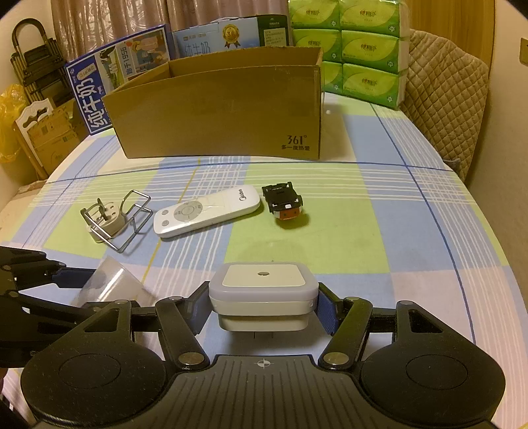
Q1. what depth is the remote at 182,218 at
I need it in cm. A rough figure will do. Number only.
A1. 24

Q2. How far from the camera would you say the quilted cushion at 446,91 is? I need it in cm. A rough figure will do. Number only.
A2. 49

